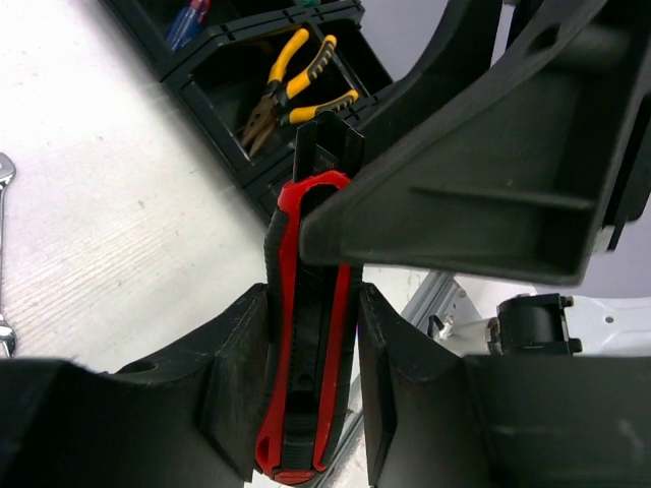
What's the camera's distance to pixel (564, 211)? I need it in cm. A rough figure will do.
11 cm
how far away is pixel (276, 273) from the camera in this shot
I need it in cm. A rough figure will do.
13 cm
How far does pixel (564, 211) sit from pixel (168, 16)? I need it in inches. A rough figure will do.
17 in
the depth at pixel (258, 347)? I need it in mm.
118 mm
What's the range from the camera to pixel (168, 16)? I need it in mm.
410 mm
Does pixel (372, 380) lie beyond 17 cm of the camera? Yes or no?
No
